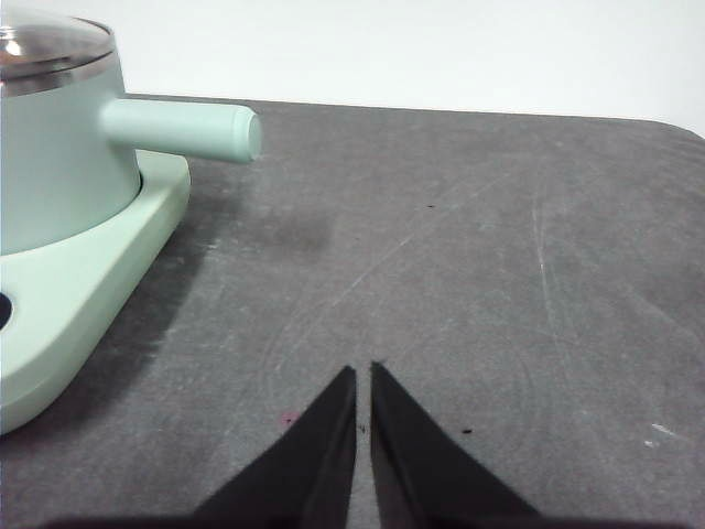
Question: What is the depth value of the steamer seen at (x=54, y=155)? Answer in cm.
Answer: 25.5 centimetres

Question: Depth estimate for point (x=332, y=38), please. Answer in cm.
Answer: 64.3 centimetres

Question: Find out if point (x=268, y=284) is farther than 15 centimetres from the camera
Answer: Yes

